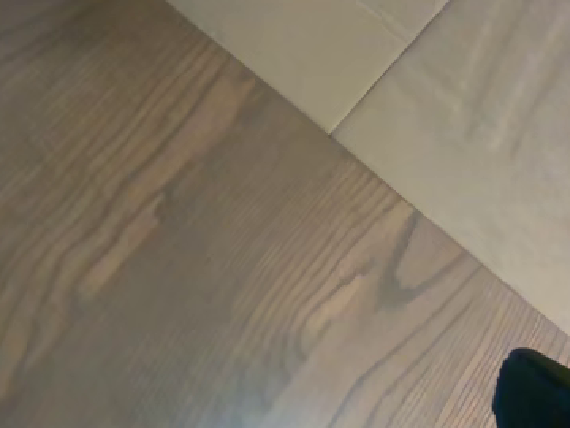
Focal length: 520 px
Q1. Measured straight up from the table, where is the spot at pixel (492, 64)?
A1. roughly 0.206 m

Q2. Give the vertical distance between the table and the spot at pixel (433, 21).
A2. roughly 0.203 m

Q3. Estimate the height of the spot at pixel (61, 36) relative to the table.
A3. roughly 0.000 m

